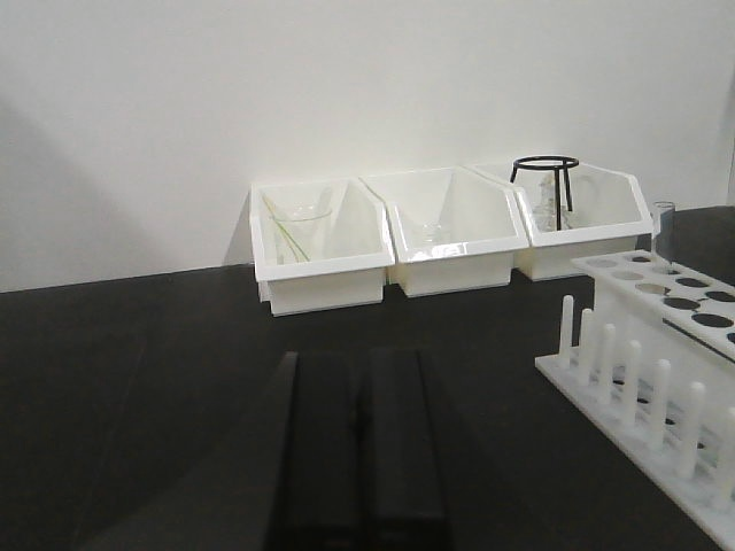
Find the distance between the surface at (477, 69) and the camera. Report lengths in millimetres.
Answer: 819
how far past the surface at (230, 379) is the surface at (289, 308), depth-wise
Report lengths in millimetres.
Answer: 120
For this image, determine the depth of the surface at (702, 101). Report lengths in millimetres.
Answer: 896
